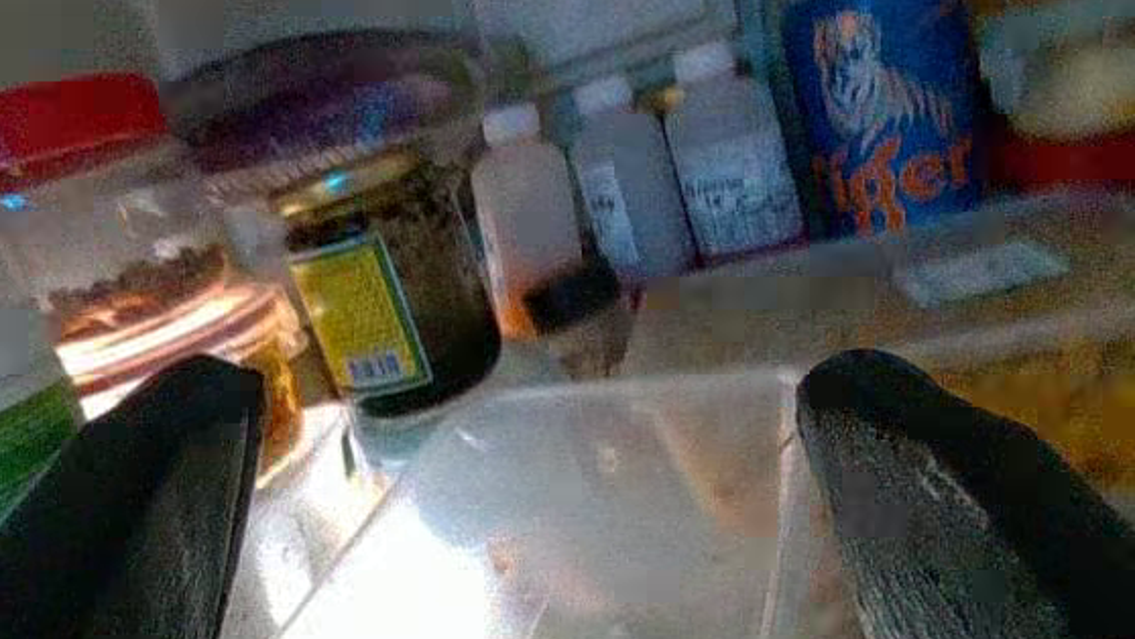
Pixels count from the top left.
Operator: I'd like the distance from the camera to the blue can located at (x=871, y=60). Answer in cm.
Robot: Its depth is about 29.7 centimetres.
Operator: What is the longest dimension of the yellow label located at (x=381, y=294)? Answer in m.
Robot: I make the yellow label located at (x=381, y=294) about 0.054 metres.
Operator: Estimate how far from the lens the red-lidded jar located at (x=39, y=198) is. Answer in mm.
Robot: 274 millimetres from the camera.
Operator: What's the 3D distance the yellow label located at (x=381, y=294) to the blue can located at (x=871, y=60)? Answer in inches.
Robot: Around 7.8 inches, point to point.
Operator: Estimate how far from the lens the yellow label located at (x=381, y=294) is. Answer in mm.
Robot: Roughly 271 millimetres.
